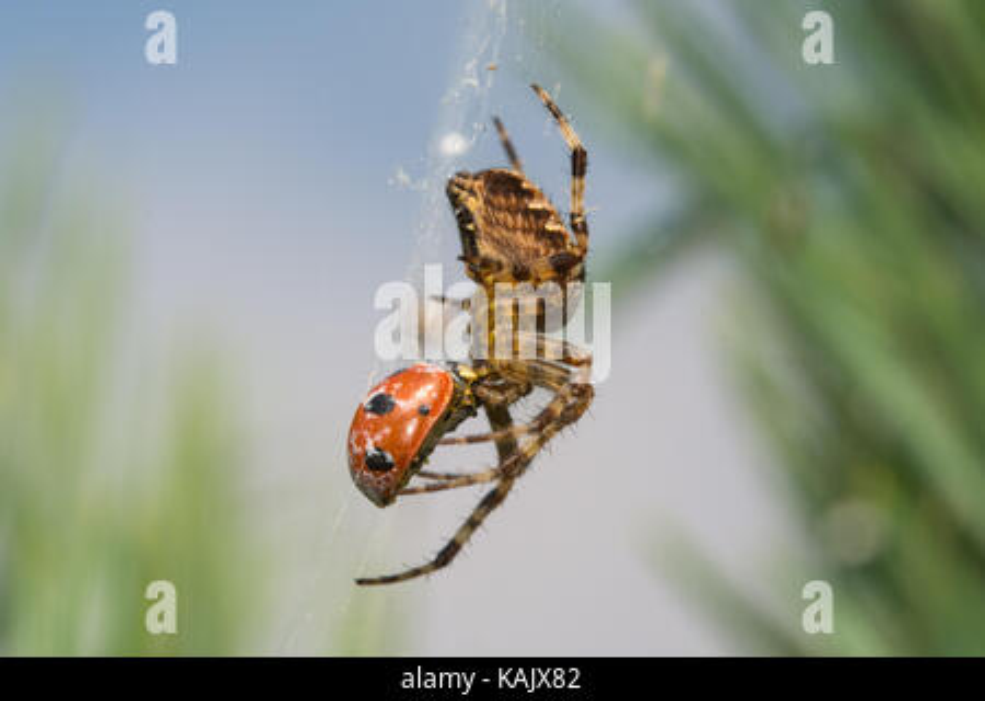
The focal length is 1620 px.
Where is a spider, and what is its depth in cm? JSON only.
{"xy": [484, 384], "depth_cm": 8.6}
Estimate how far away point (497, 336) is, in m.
0.087
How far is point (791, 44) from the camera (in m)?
0.070
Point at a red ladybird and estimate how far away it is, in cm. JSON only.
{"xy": [403, 428], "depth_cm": 7.6}
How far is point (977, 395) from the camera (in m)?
0.065
